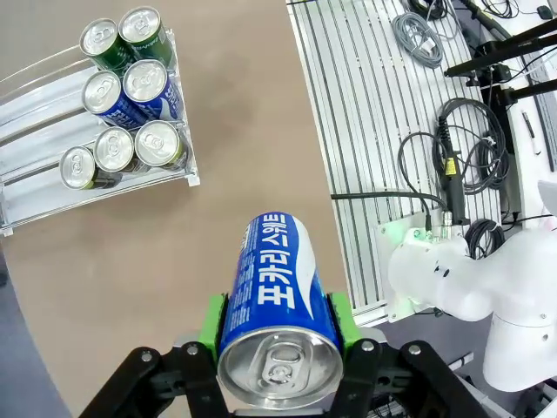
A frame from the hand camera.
I'm trying to tell which is farther from the camera, the spot at pixel (203,115) or the spot at pixel (540,192).
spot at pixel (540,192)
Quick one: the spot at pixel (293,292) or the spot at pixel (152,67), which is farther out from the camera?
spot at pixel (152,67)
From where this photo was taken, how far away is the spot at pixel (432,70)? Report lengths in inches. Number only.
26.0
distance from camera to the spot at pixel (225,129)? Report lengths in inches. Number only.
18.0
From the camera, how far is the spot at pixel (191,49)? Report lengths in inches. Number only.
17.2
Calculate the distance from the spot at pixel (225,129) to the spot at pixel (191,49). Report lengths in inches. Number only.
5.8
